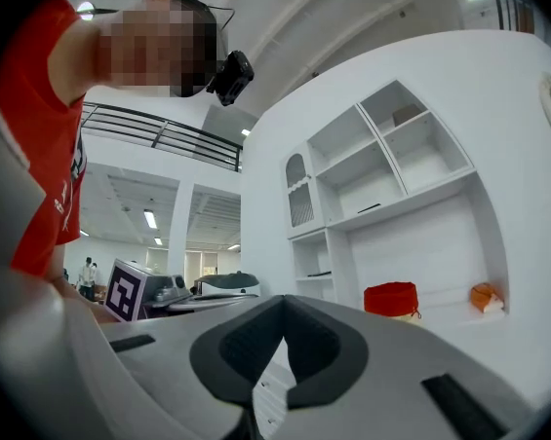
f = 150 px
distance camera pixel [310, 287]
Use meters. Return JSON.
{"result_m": 0.814}
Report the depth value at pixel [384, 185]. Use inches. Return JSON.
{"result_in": 25.9}
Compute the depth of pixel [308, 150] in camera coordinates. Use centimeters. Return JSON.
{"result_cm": 84.1}
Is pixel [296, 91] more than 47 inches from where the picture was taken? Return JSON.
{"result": true}
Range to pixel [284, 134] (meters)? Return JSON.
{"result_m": 1.563}
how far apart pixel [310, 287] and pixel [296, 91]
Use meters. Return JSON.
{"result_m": 2.227}
